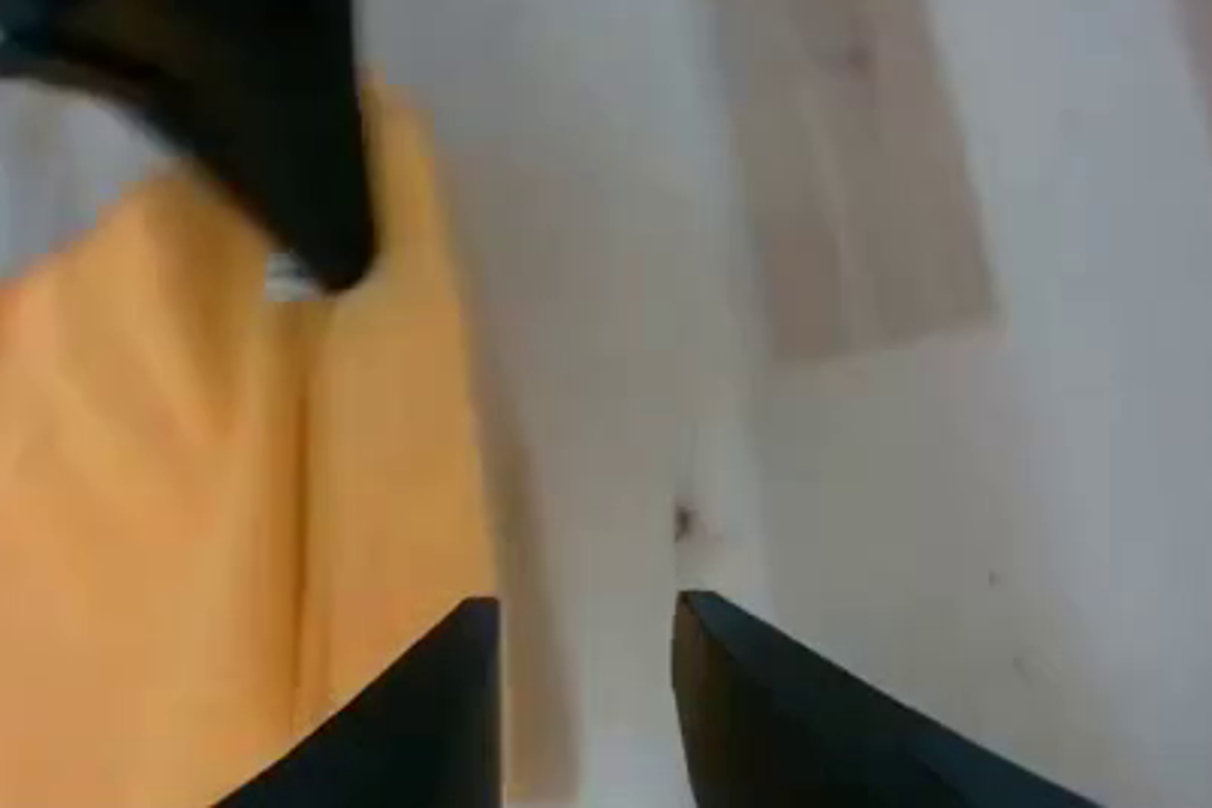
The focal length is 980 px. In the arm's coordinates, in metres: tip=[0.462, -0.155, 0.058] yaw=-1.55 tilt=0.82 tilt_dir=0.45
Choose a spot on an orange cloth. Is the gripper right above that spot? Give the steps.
Orange cloth: pixel (170, 520)
Where the gripper would land: (694, 704)
Offset right in the picture ≈ -0.101 m
Offset up in the picture ≈ 0.041 m
Picture right, in the arm's axes = (cos(yaw), sin(yaw)) = (cos(-1.55), sin(-1.55)) = (0.021, -1.000)
Picture up, in the arm's axes = (-sin(yaw), cos(yaw)) = (1.000, 0.021)
Move = offset right × picture right + offset up × picture up = -0.101 × (0.021, -1.000) + 0.041 × (1.000, 0.021) = (0.039, 0.102) m
New position = tip + move = (0.462, -0.155) + (0.039, 0.102) = (0.501, -0.053) m
Length of the move = √(0.039² + 0.102²) = 0.109 m
Lined up (within 0.02 m)? 0.109 ≥ 0.02, so no
